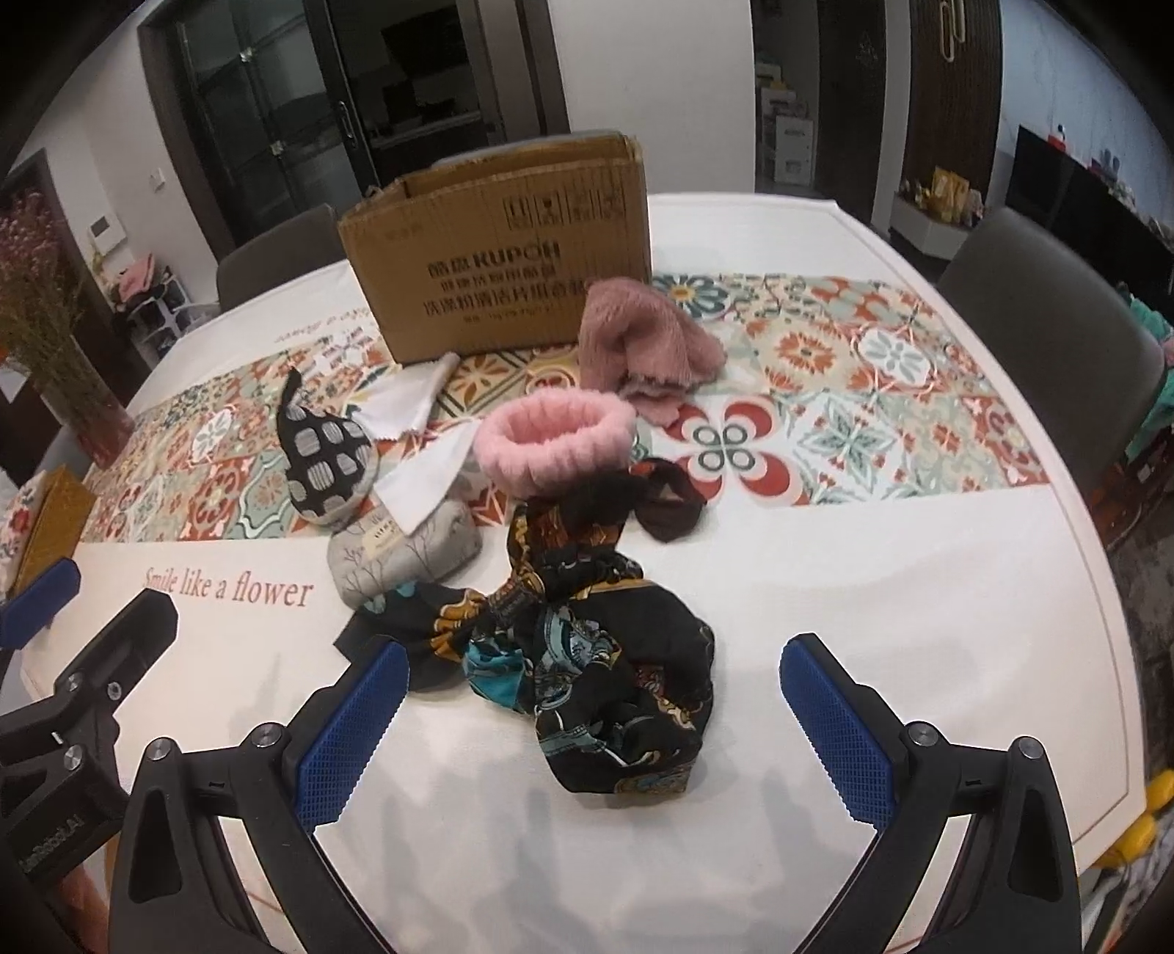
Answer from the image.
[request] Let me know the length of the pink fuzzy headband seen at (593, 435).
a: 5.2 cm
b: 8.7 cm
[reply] b
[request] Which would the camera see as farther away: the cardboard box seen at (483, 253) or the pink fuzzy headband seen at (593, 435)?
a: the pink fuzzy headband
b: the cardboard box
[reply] b
